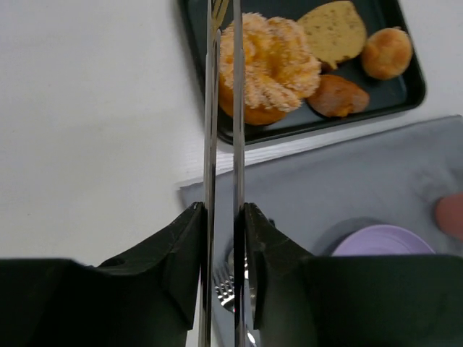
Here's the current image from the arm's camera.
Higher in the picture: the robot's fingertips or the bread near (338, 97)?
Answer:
In the picture, the bread near (338, 97) appears higher than the robot's fingertips.
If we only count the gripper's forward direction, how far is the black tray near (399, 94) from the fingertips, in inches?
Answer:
The black tray near (399, 94) lies ahead of the gripper tips, along the gripper axis, by 11.6 in.
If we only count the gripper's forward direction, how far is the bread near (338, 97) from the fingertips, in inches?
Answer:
The bread near (338, 97) lies ahead of the gripper tips, along the gripper axis, by 9.8 in.
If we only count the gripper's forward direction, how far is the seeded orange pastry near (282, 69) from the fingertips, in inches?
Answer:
The seeded orange pastry near (282, 69) lies ahead of the gripper tips, along the gripper axis, by 8.7 in.
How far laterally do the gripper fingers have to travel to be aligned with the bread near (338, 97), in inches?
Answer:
I need to move sideways to line up with the bread near (338, 97), and the move is 6.0 in right.
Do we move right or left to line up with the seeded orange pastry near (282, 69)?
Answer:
To line up with the seeded orange pastry near (282, 69), the gripper must shift right.
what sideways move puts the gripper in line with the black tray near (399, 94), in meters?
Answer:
In the left-right direction, the black tray near (399, 94) is displaced from the claw by 0.268 m right.
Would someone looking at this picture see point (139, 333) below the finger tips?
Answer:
Yes.
